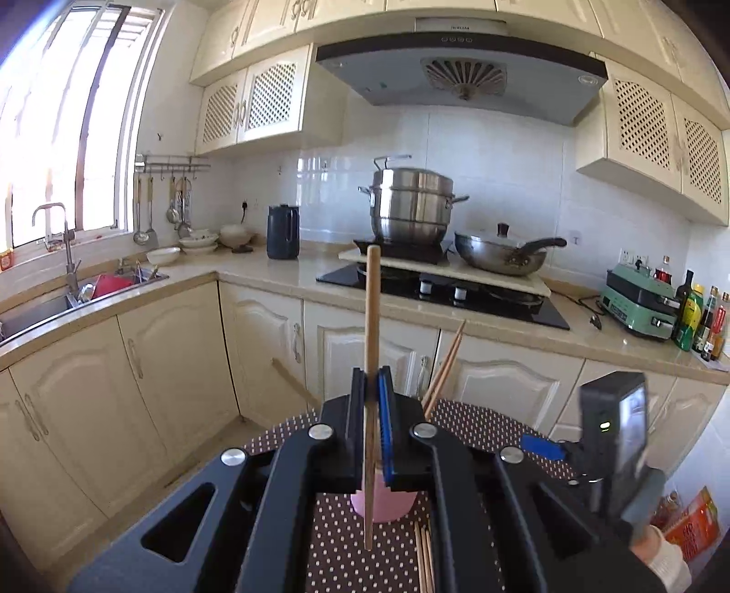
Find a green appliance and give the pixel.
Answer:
(639, 306)

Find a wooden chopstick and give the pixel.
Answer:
[372,310]

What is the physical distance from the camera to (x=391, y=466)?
0.069 m

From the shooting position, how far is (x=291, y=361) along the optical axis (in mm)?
925

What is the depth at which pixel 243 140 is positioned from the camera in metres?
1.037

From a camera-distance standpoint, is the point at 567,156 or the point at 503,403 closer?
the point at 503,403

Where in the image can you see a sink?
(55, 306)

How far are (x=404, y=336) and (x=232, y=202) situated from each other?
4.680 ft

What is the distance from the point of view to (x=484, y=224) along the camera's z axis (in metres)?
1.077

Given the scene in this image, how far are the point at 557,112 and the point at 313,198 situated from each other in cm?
122.5

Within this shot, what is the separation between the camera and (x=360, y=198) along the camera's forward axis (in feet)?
4.145

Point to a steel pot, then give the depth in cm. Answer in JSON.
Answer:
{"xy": [411, 205], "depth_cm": 81.3}

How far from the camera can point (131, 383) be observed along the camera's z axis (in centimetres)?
63.4

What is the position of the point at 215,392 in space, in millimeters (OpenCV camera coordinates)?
(-642, 370, 1023)

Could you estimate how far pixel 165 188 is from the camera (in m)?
1.074

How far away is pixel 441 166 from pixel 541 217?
475mm

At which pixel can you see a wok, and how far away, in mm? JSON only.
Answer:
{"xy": [502, 256], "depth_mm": 713}

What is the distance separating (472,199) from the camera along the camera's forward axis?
1062 millimetres

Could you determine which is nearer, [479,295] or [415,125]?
[479,295]

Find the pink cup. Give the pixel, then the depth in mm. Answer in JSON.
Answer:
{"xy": [386, 507], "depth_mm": 248}

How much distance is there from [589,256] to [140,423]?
1.860 m

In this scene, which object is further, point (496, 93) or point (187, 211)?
point (187, 211)

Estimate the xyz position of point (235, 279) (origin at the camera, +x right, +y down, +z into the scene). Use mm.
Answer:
(-464, -91, 907)
